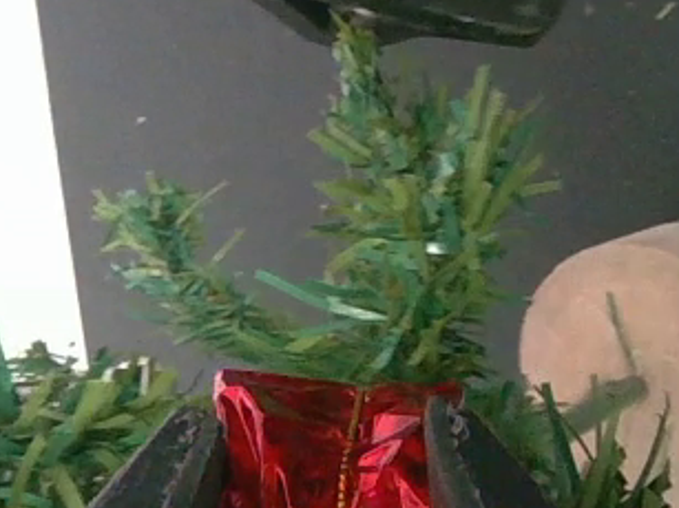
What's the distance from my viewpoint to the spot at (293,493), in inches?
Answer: 4 in
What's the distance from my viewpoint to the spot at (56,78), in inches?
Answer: 26 in
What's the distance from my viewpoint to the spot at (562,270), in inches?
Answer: 12 in
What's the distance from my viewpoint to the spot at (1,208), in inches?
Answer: 26 in
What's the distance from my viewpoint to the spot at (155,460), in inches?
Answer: 3 in
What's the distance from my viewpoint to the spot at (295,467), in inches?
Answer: 4 in
